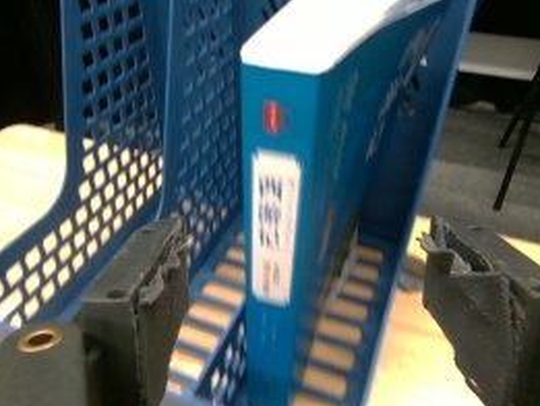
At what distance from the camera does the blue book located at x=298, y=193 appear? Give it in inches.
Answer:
Estimated at 7.3 inches.
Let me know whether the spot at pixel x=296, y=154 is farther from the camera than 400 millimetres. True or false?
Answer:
False.
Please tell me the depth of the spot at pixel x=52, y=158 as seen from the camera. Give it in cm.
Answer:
About 53.5 centimetres from the camera.
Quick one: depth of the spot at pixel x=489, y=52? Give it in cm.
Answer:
Roughly 162.0 centimetres from the viewpoint.
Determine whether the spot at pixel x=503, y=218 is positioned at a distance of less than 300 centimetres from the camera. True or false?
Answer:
True.
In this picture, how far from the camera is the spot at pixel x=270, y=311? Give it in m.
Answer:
Maybe 0.238 metres.
